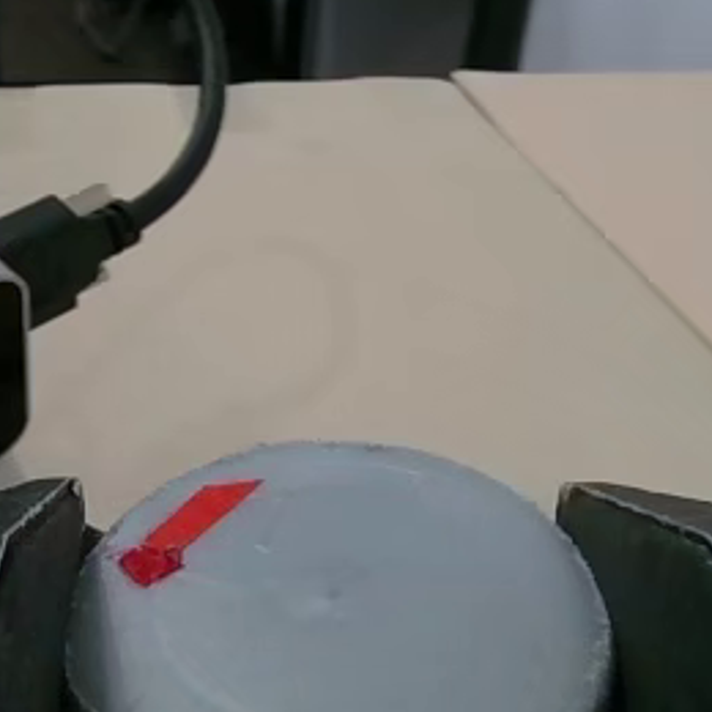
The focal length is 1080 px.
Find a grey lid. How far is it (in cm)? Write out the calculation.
Location: (338, 647)
Endpoints: (69, 675), (609, 675)
Span in the image = 609 − 69 = 540 px
Physical span ≈ 4.2 cm
Distance = focal length × physical span ÷ span in the image = 1080 × 4.2 ÷ 540 = 8.4 cm
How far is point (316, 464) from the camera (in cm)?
10.4
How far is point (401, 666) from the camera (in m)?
0.083
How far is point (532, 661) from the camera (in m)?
0.084
